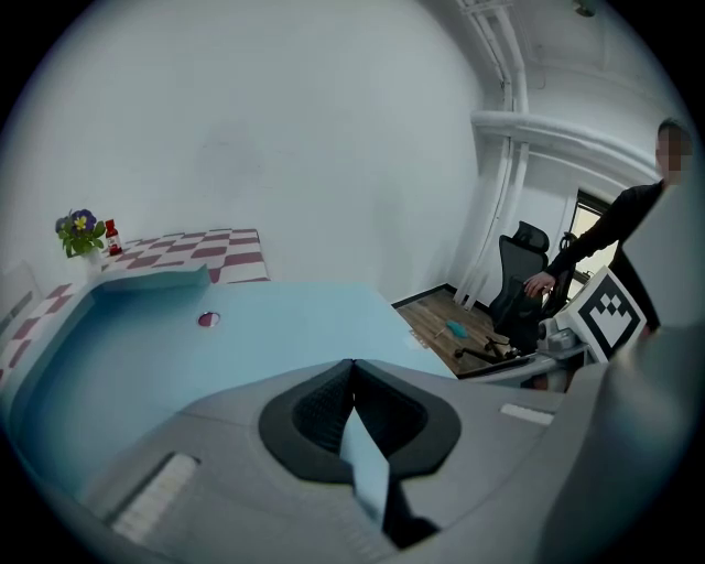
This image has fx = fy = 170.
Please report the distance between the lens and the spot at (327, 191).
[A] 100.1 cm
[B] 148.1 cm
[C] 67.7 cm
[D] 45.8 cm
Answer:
C
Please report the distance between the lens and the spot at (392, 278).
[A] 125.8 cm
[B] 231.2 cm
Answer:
A
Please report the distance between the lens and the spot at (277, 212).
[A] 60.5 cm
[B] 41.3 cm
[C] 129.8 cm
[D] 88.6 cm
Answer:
A
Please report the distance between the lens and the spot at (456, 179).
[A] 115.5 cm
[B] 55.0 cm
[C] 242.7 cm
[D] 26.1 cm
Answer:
A
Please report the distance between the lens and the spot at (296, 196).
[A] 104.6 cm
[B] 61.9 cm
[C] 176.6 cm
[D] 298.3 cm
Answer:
B
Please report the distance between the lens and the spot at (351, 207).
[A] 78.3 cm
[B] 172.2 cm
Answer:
A
